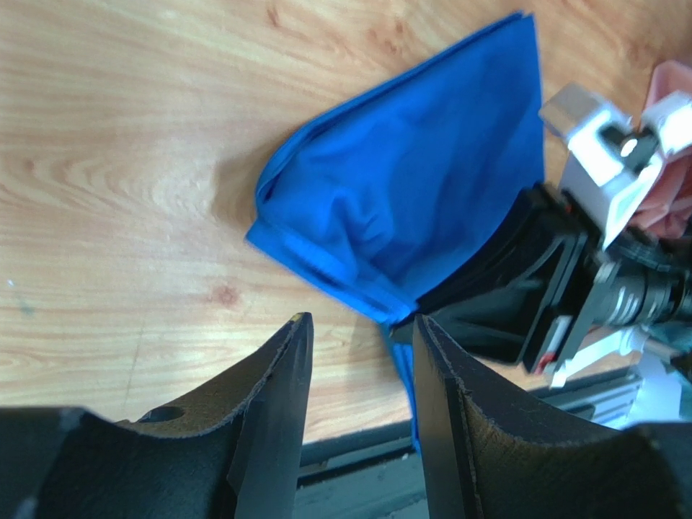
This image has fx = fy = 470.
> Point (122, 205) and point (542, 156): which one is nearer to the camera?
point (122, 205)
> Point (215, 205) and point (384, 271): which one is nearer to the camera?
point (215, 205)
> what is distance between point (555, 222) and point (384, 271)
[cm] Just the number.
11.6
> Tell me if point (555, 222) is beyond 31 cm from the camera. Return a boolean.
false
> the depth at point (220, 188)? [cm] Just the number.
23.5
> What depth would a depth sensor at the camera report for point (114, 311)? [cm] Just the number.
22.6
